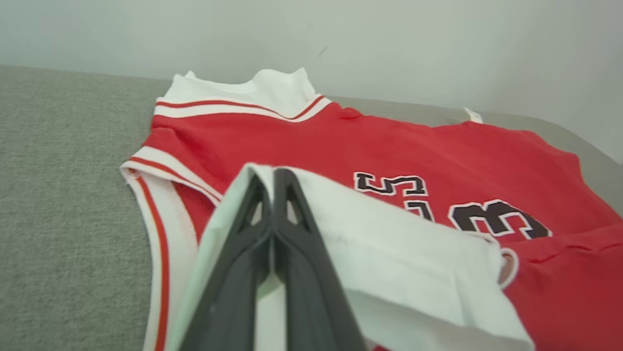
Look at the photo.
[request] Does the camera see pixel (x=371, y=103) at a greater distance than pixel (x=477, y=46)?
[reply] No
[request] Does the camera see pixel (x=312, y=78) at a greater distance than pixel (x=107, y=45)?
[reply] Yes
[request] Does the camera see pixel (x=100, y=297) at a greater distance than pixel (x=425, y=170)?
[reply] No
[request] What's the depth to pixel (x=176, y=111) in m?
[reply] About 0.223 meters
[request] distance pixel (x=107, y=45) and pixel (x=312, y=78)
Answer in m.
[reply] About 0.292 meters
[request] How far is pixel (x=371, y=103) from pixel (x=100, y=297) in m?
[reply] About 0.368 meters
